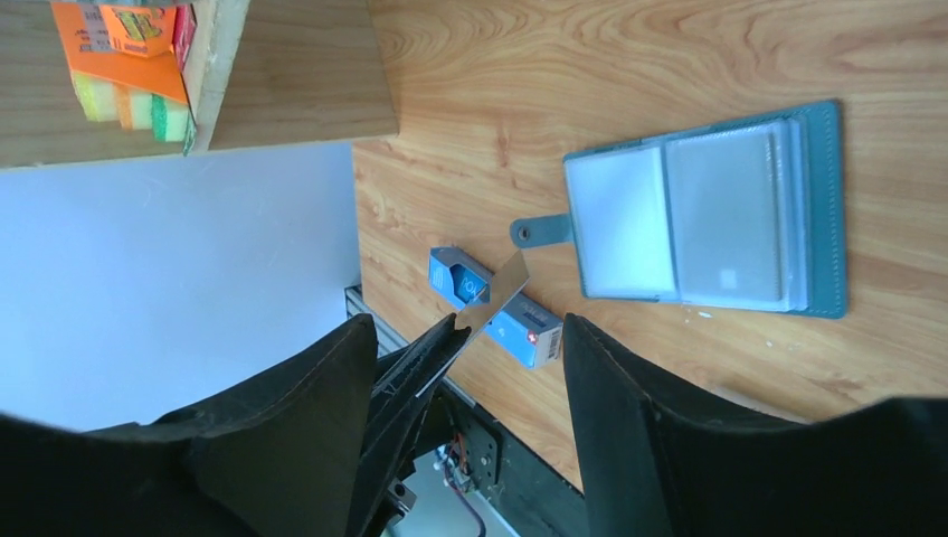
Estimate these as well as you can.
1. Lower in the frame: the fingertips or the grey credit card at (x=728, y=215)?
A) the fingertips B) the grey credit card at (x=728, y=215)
A) the fingertips
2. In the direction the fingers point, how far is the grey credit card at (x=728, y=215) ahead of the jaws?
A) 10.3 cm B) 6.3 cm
A) 10.3 cm
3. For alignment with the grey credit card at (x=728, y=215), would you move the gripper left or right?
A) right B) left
A) right
